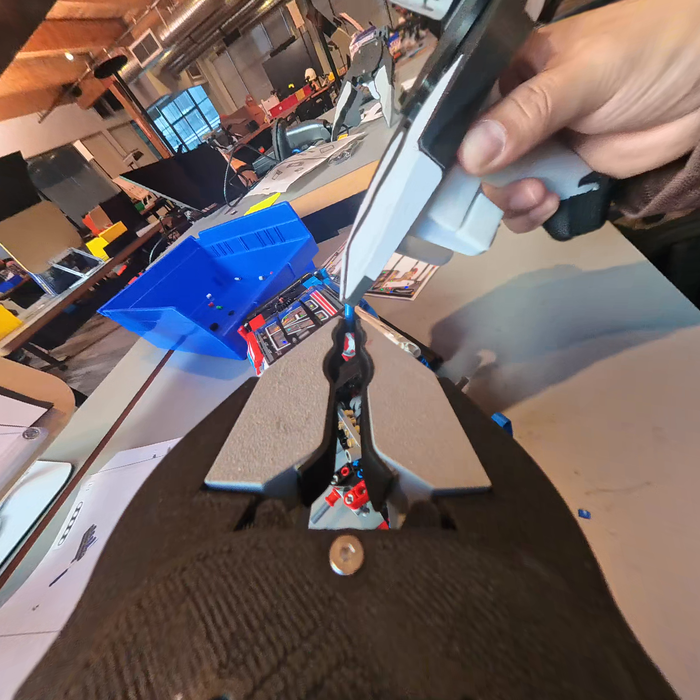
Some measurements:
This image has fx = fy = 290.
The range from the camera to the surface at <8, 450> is 0.293 m.
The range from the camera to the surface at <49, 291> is 1.486 m.
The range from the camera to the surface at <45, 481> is 0.375 m.
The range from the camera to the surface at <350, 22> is 2.961 m.
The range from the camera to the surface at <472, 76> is 0.102 m.
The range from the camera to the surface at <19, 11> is 2.928 m.
